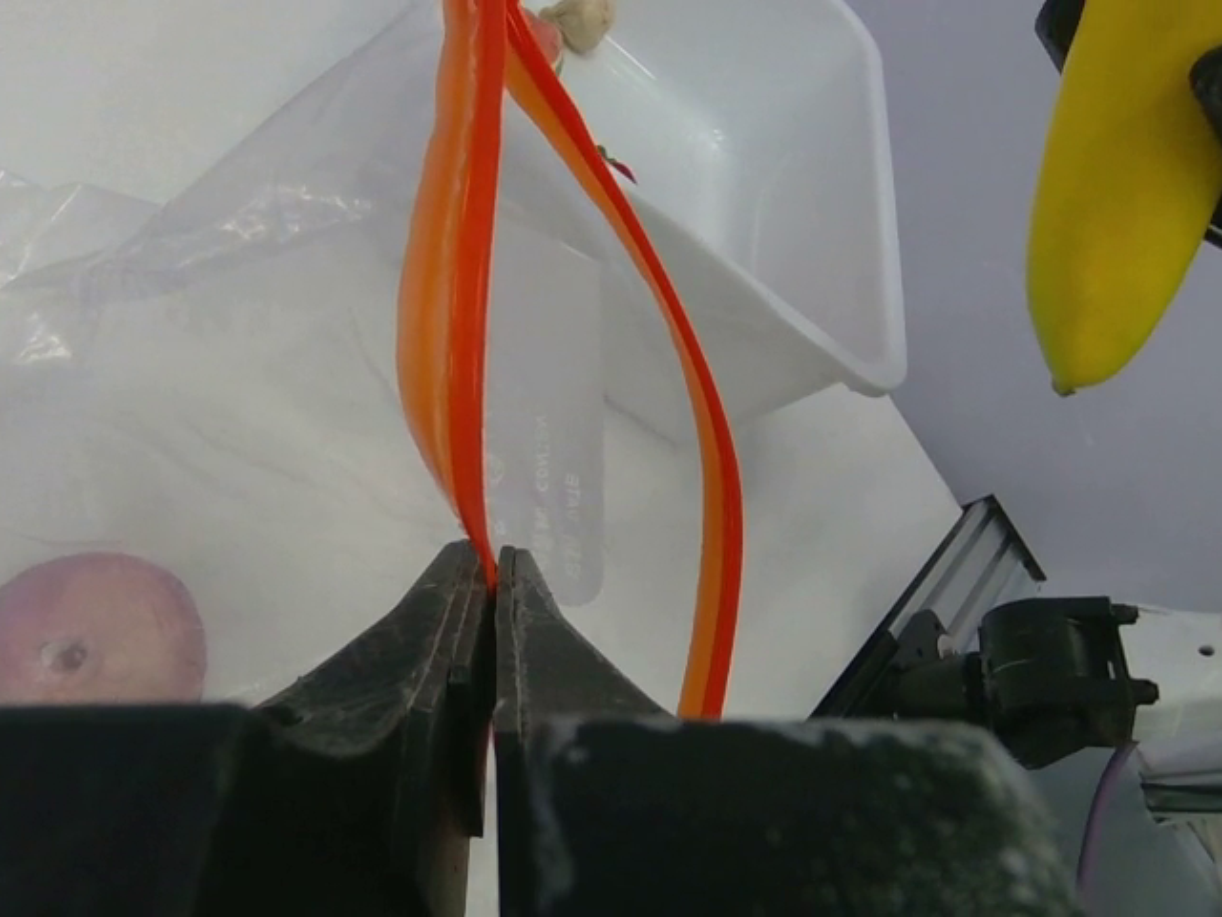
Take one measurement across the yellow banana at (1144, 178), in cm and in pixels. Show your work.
Real size: about 3.5 cm
Opposite edges: (1048, 136), (1214, 210)
Apparent size = sqrt((1214 - 1048)^2 + (210 - 136)^2) = 182 px
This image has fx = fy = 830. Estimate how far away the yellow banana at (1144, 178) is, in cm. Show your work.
Distance from the camera = focal length * real size / apparent size = 830 * 3.5 / 182 = 16.0 cm
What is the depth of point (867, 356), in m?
0.468
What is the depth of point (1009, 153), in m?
0.673
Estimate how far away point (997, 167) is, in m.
0.680
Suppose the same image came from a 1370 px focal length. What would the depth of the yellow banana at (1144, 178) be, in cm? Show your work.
Distance from the camera = focal length * real size / apparent size = 1370 * 3.5 / 182 = 26.3 cm
